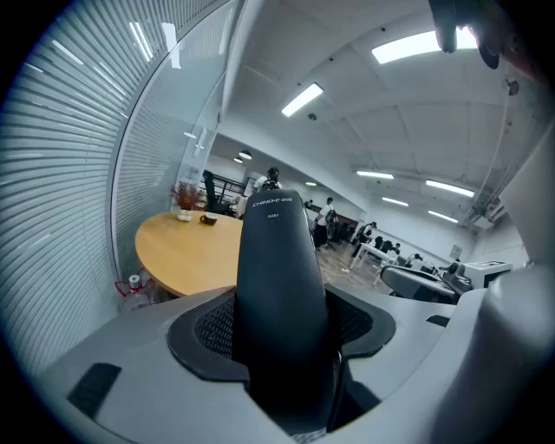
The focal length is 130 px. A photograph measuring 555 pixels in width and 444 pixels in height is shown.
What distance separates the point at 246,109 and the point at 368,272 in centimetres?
579.2

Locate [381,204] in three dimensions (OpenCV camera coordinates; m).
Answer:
(4.995, -0.840, 5.439)

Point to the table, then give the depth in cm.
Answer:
(182, 247), 52.2 cm

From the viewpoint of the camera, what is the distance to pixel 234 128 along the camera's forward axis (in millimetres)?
2955

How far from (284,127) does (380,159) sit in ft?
11.081

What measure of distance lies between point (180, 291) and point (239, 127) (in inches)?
153.29

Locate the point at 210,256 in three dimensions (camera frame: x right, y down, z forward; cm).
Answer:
(-32.1, 16.2, 55.7)

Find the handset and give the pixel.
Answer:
(278, 286)

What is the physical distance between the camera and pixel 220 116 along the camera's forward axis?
7.493 feet

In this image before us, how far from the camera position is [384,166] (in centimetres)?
379.8

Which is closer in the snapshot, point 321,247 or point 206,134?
point 206,134

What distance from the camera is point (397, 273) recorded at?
0.133 m

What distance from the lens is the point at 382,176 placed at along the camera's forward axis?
10.566 feet

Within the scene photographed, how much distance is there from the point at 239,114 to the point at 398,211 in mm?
7208

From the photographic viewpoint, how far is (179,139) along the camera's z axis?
2.977ft

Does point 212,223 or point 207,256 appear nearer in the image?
point 207,256

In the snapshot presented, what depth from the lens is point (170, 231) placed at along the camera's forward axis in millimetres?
592

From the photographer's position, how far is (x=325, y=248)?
164.85 inches

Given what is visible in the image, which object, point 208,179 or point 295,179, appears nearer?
point 208,179
